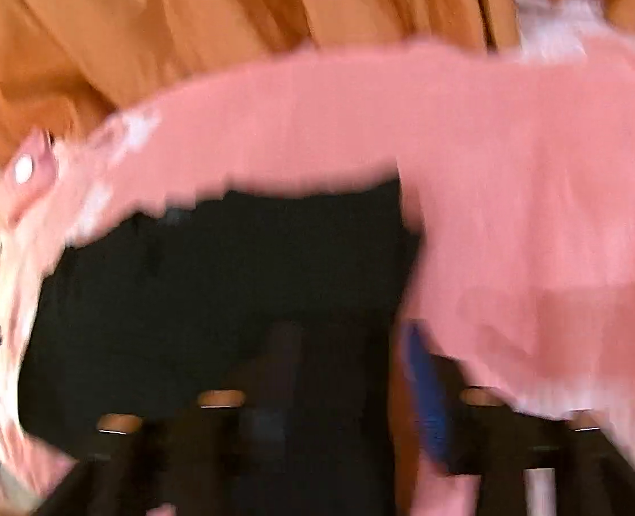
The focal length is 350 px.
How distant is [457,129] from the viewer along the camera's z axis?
0.836ft

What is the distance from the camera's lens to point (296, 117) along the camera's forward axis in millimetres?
334

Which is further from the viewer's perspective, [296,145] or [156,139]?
[156,139]

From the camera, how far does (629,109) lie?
0.179 m

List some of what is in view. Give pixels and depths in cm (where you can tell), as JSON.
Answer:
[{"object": "black garment", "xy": [211, 295], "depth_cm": 23.4}, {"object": "pink cloth", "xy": [574, 204]}]

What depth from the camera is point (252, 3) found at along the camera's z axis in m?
0.355

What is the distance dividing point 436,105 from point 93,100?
0.591 m

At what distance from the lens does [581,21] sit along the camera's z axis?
0.255 m

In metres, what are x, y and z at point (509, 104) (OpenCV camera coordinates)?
(0.158, -0.128, 0.238)

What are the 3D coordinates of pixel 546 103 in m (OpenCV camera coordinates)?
(0.183, -0.125, 0.218)

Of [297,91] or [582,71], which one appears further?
[297,91]

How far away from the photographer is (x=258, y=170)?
0.310m

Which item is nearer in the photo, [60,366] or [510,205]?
[510,205]

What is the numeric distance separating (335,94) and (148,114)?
350mm

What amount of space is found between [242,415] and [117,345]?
244mm

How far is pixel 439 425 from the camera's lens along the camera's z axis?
0.069m

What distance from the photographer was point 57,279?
0.346 metres

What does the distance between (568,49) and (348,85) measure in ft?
0.798
